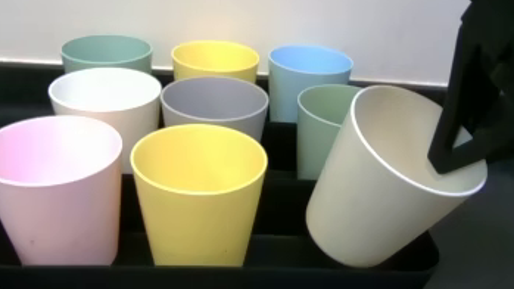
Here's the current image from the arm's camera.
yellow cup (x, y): x=196, y=193
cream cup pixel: x=383, y=180
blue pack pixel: Not in the image.
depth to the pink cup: 9.8 inches.
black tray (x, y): x=201, y=288
